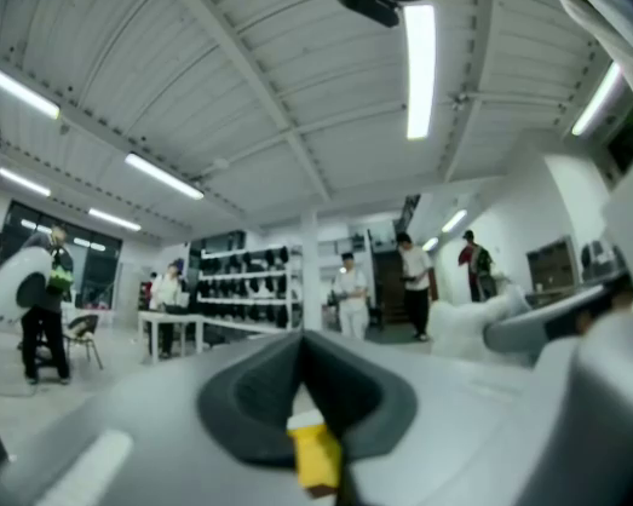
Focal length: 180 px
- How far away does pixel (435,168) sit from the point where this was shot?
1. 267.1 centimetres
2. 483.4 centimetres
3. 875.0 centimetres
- 1
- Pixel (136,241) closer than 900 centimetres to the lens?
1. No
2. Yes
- 2
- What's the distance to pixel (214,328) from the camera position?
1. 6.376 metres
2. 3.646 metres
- 2
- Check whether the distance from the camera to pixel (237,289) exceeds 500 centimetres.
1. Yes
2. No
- 2
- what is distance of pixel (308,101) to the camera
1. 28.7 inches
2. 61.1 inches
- 2
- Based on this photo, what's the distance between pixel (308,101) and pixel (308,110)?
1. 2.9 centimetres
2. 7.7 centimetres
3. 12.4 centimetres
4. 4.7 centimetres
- 3
